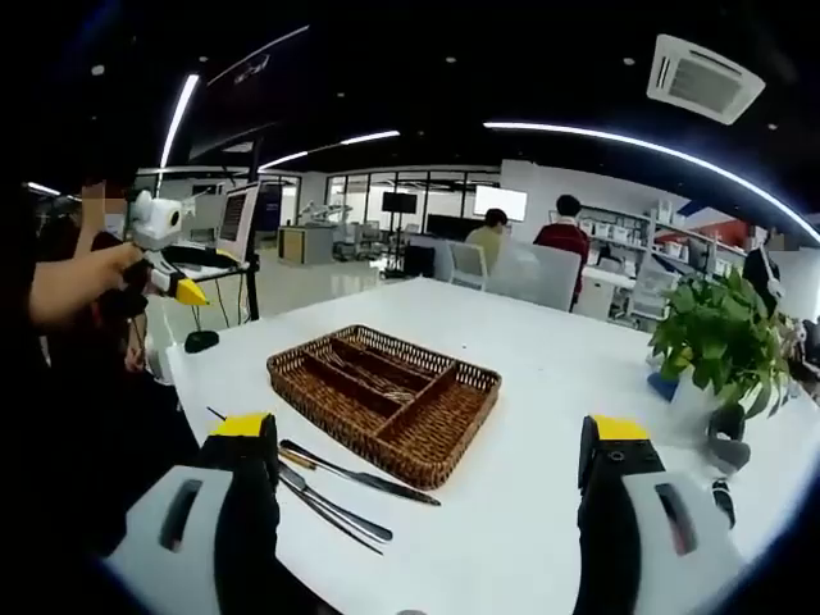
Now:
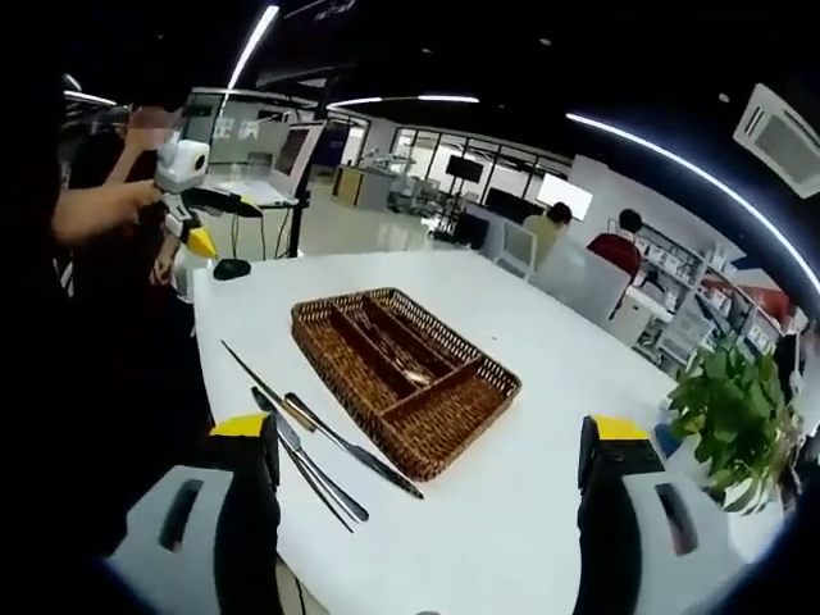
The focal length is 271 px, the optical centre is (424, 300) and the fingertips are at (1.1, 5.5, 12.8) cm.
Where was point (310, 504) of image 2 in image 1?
[331, 536]
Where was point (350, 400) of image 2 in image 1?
[342, 432]
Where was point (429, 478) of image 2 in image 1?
[439, 484]
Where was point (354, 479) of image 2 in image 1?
[368, 504]
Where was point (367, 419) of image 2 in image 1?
[363, 444]
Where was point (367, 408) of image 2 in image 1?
[359, 432]
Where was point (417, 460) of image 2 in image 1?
[420, 468]
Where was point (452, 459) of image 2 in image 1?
[456, 461]
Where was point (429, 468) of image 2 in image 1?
[435, 472]
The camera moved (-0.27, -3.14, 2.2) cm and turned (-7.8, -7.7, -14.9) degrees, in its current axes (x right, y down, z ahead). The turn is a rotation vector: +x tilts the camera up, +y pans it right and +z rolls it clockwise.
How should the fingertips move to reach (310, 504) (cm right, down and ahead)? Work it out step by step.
Match in image 1: (331, 536)
Lens distortion: noticeable, but triangulation still works here
Corrected for the turn = (331, 536) rotated by (7.8, 7.7, 14.9) degrees = (331, 447)
Parallax in y = 447 − 504 = -57 px
Pixels from centre = 447 − 300 = 147 px
Depth = (focal length × move down − pixels from centre × move ahead) / parallax = (271 × (-3.14) − 147 × 2.2) / (-57) = (-850.94 − 323.4) / (-57) = -1174.34 / (-57) = 20.6 cm
Right of the camera ≈ -12.1 cm
Down from the camera ≈ 21.5 cm
From the fingertips = (right, down, depth) − fingertips = (-12.1, 21.5, 20.6) − (1.1, 5.5, 12.8) = (-13.2, 16.0, 7.8) cm
Between the fingers? no
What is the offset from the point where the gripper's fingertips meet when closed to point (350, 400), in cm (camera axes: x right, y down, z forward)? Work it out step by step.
Match in image 1: (342, 432)
Lens distortion: too large to triangulate
Depth by eye ≈ 33.8 cm
Right of the camera ≈ -10.1 cm
Down from the camera ≈ 13.5 cm
From the fingertips = (right, down, depth) − fingertips = (-10.1, 13.5, 33.8) − (1.1, 5.5, 12.8) = (-11.2, 8.0, 21.0) cm
Between the fingers? no
